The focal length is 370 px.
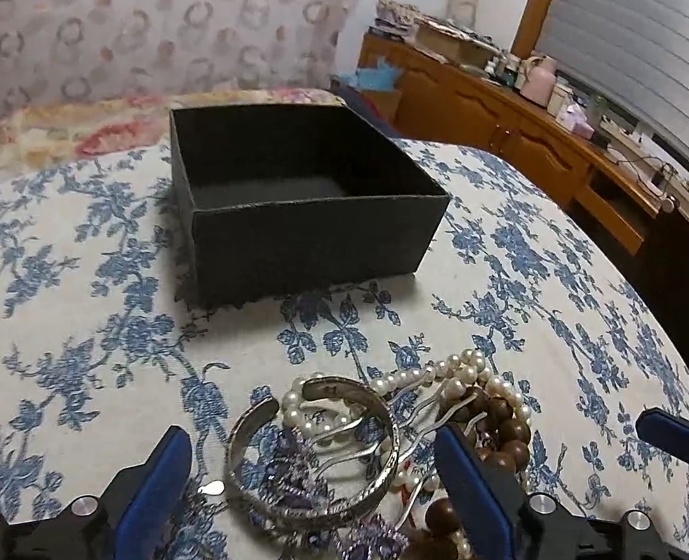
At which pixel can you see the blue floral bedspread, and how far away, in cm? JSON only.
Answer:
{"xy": [12, 313], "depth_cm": 13.7}

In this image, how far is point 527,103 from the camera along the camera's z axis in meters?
1.339

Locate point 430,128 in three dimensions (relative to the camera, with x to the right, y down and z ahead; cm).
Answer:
(42.3, -74.5, 168.1)

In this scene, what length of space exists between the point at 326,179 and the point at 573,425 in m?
0.240

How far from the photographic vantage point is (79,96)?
1.379 m

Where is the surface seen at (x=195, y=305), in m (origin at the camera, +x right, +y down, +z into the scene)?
(-0.072, 0.011, 0.171)

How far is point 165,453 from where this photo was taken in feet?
0.276

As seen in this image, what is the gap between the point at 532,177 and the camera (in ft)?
4.202

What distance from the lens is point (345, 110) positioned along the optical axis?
10.07 inches

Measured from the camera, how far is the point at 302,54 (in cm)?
183.8

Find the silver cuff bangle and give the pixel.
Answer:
[315, 459]

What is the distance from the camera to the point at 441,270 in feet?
0.779

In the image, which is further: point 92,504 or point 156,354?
point 156,354

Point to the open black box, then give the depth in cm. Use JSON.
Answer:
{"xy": [309, 240], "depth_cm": 16.7}

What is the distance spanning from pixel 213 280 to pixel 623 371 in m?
0.282

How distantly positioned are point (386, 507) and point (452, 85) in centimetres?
176.9

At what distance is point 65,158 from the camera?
74.0cm

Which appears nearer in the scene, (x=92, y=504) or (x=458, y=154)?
(x=92, y=504)

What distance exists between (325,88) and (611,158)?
1589 millimetres

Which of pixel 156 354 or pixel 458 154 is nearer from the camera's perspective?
pixel 156 354

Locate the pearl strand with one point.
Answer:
[442,371]
